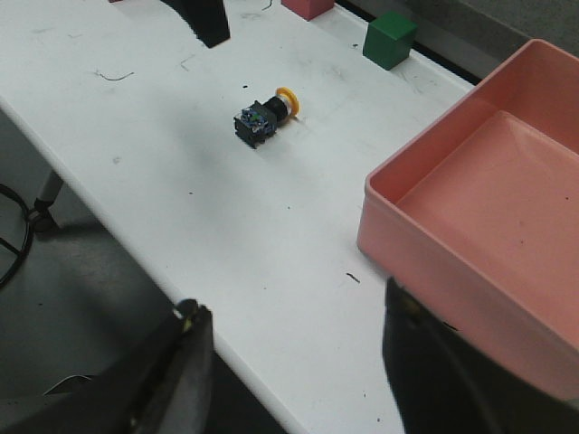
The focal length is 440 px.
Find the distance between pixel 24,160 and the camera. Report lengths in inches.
Approximately 55.3in.

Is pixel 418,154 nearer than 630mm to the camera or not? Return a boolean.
True

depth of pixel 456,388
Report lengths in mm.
The camera is 71mm from pixel 456,388.

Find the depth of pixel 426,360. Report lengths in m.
Pixel 426,360 sits about 0.083m away.

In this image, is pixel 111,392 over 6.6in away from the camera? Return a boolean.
False

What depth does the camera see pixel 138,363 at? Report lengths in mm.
Approximately 81mm.

